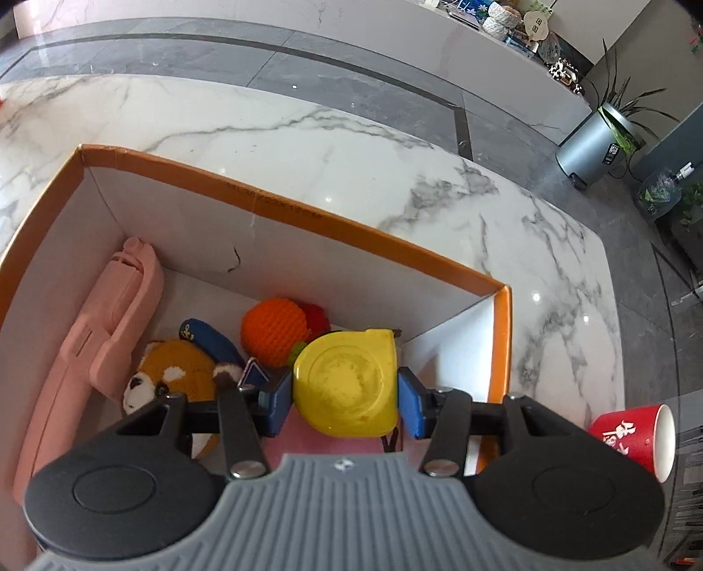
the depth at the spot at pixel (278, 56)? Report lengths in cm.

The camera is 97.8 cm from the spot at pixel (278, 56).

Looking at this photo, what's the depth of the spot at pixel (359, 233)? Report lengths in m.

Roughly 0.130 m.

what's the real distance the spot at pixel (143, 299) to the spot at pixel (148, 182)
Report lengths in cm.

Around 6.8 cm.

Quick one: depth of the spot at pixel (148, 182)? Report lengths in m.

Depth: 0.124 m.

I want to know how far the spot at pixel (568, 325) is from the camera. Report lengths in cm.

Somewhere near 30.6 cm.

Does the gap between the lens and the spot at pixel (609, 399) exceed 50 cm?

no

